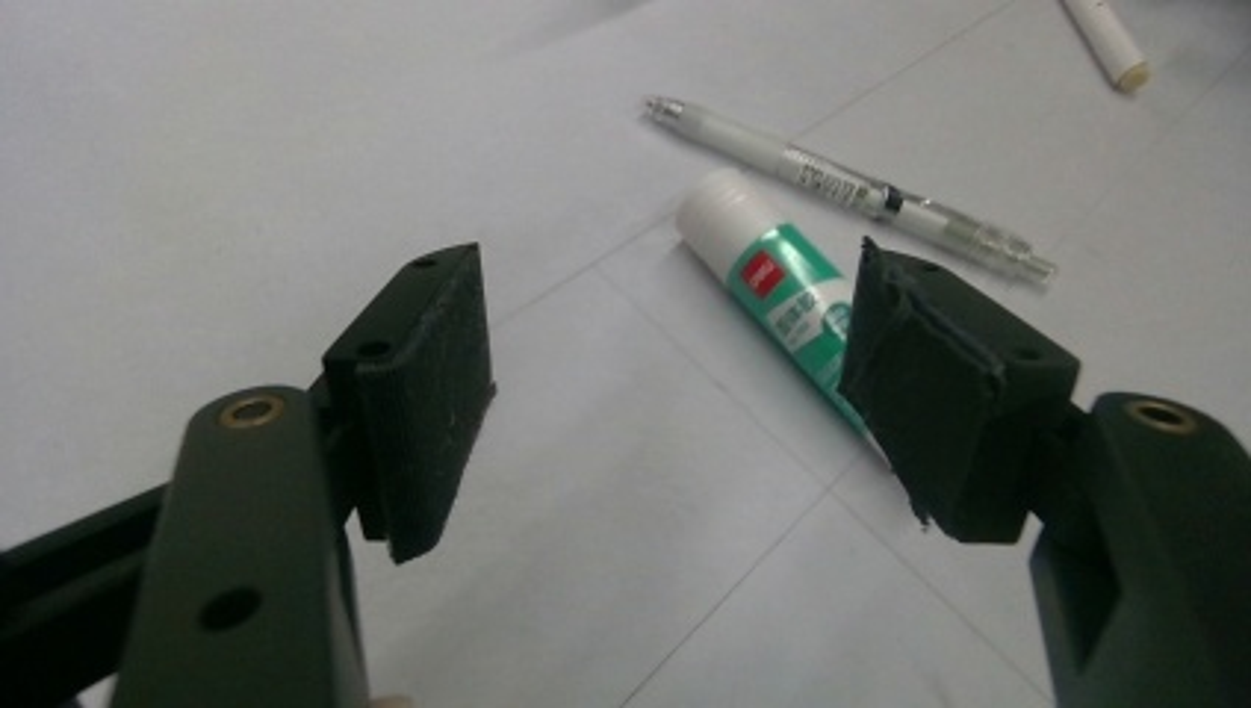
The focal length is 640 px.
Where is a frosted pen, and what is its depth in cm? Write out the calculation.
Location: (986, 243)
Opposite edges: (647, 102), (1055, 273)
Apparent size = √((1055 − 647)² + (273 − 102)²) = 442 px
Actual size ≈ 14.7 cm
Depth = focal length × actual size ÷ apparent size = 640 × 14.7 ÷ 442 = 21.3 cm
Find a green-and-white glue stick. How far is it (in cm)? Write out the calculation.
Location: (774, 272)
Opposite edges: (763, 324), (828, 264)
Apparent size = √((828 − 763)² + (324 − 264)²) = 88 px
Actual size ≈ 2.3 cm
Depth = focal length × actual size ÷ apparent size = 640 × 2.3 ÷ 88 = 16.7 cm
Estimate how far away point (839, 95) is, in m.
0.248
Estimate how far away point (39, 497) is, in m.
0.139
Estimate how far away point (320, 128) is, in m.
0.209
